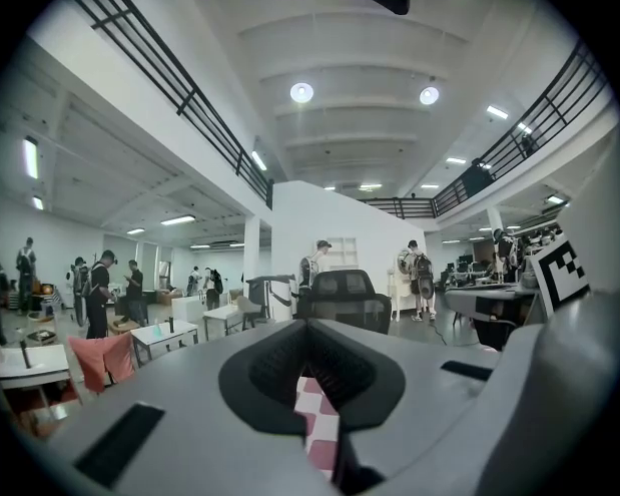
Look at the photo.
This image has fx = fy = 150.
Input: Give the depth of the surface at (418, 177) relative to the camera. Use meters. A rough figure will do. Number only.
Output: 6.71
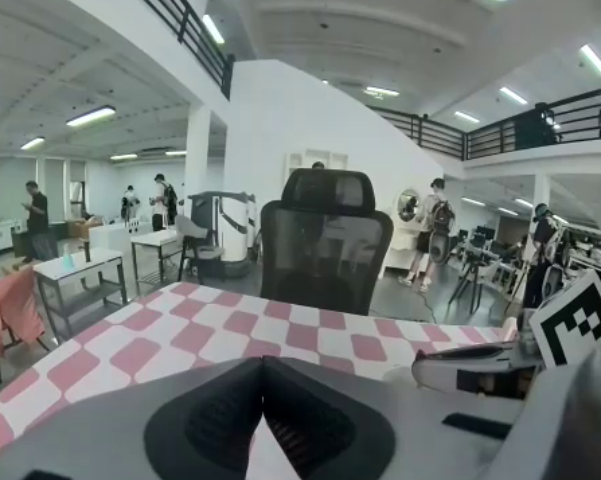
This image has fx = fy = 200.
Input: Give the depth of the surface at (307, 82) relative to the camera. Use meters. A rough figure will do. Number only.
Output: 3.18
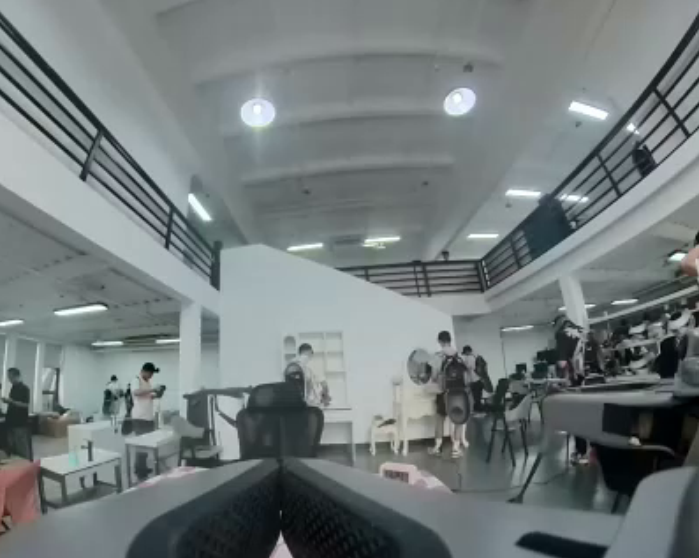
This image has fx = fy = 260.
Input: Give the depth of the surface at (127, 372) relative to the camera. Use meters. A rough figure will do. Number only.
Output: 4.97
